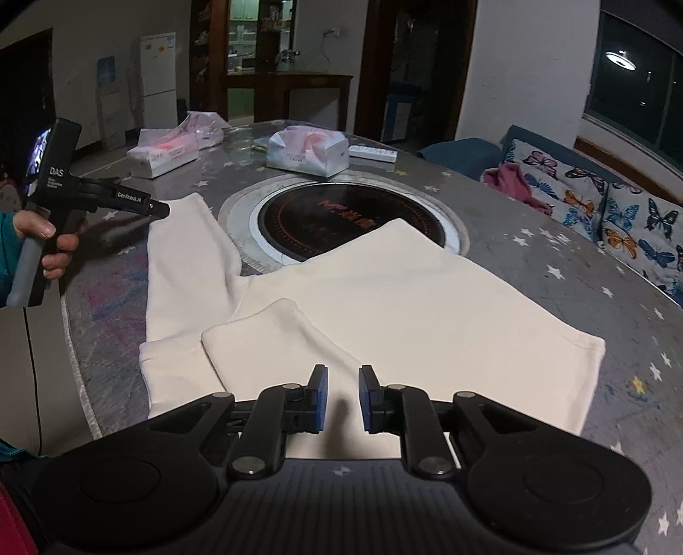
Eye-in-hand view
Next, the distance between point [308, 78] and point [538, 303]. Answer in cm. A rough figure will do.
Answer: ~224 centimeters
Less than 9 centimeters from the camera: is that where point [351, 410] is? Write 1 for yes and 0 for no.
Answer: 0
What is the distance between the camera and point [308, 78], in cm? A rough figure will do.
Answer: ~186 centimeters
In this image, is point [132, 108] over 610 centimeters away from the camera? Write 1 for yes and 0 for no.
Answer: 0
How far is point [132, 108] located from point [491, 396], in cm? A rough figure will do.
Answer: ~464 centimeters
